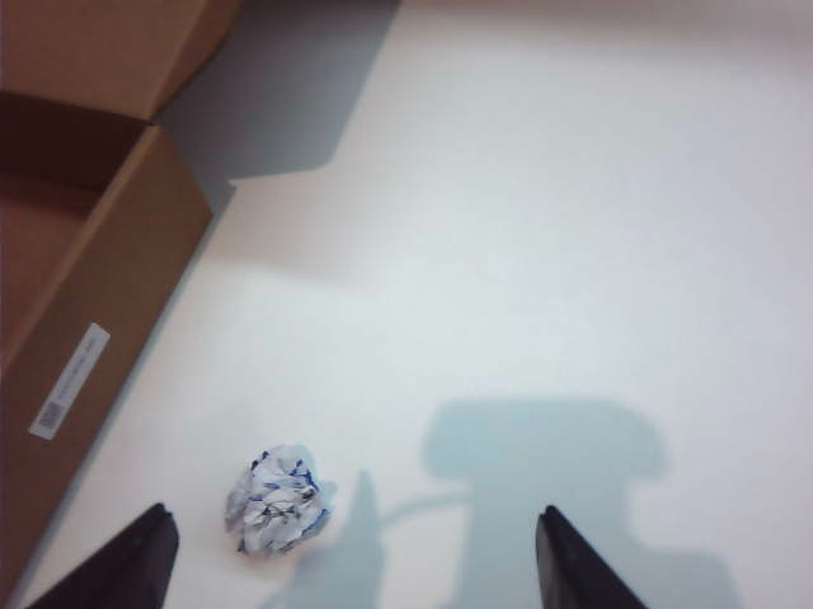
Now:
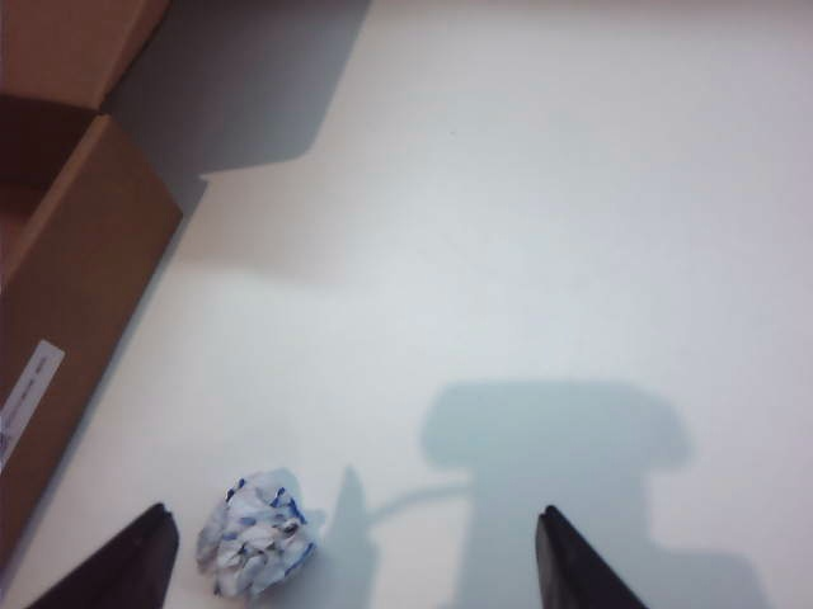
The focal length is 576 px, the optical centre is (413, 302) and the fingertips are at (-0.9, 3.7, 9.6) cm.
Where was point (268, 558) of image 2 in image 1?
[288, 519]
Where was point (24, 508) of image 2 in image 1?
[67, 473]
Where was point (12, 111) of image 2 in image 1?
[68, 118]
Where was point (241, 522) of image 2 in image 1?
[266, 486]
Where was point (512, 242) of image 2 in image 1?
[512, 252]
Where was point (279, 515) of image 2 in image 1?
[298, 483]
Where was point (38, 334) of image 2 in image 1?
[89, 317]
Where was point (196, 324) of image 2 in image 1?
[224, 314]
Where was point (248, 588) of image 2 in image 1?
[269, 545]
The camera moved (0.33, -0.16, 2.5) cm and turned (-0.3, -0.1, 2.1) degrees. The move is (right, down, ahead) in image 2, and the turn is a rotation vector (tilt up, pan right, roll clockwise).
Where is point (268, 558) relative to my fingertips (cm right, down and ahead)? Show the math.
Same point in image 1: (288, 519)
Lens distortion: small
With the camera's turn undone = (288, 519) rotated by (0.3, 0.1, -2.1) degrees = (297, 520)
Parallax in y = 520 - 558 = -38 px
Pixels from centre = 520 - 302 = 218 px
Depth = (focal length · move down - pixels from centre · move ahead) / parallax = (576 · (-0.16) - 218 · 2.5) / (-38) = (-92.16 - 545) / (-38) = -637.16 / (-38) = 16.8 cm
Right of the camera = (x - centre x) · depth / focal length = (268 - 413) · 16.8 / 576 = -4.2 cm
Down from the camera = (y - centre y) · depth / focal length = (558 - 302) · 16.8 / 576 = 7.5 cm
From the fingertips = (right, down, depth) - fingertips = (-4.2, 7.5, 16.8) - (-0.9, 3.7, 9.6) = (-3.3, 3.8, 7.2) cm
Between the fingers? no
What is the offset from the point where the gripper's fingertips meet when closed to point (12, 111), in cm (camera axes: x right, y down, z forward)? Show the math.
Same point in image 1: (68, 118)
Lens distortion: small
With the camera's turn undone = (68, 118) rotated by (0.3, 0.1, -2.1) degrees = (62, 128)
Parallax in x = 62 - 12 = 50 px
Pixels from centre = 62 - 413 = -351 px
Depth = (focal length · move right - pixels from centre · move ahead) / parallax = (576 · 0.33 - (-351) · 2.5) / 50 = (190.08 - (-877.5)) / 50 = 1067.58 / 50 = 21.4 cm
Right of the camera = (x - centre x) · depth / focal length = (12 - 413) · 21.4 / 576 = -14.9 cm
Down from the camera = (y - centre y) · depth / focal length = (111 - 302) · 21.4 / 576 = -7.1 cm
From the fingertips = (right, down, depth) - fingertips = (-14.9, -7.1, 21.4) - (-0.9, 3.7, 9.6) = (-14.0, -10.8, 11.8) cm
Between the fingers? no
